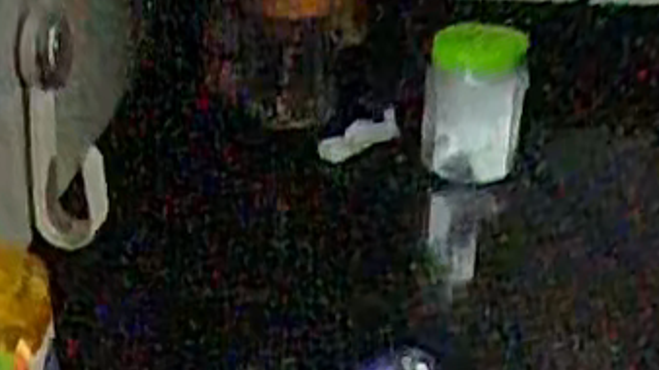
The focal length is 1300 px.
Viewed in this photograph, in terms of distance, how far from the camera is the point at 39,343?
2.443ft

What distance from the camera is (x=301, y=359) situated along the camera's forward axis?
0.848 m

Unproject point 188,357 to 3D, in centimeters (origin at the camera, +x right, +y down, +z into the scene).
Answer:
(-8.6, 10.5, 78.4)

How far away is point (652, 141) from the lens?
66.7 centimetres

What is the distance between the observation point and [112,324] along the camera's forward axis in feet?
2.475

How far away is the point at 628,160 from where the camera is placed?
2.234 feet

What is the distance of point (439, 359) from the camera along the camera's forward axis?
2.935ft

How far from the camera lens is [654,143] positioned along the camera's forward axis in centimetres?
66.9

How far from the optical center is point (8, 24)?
0.782m

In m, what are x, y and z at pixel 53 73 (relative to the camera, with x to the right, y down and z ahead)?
(-0.184, -0.075, 0.863)

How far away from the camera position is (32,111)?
2.962 feet
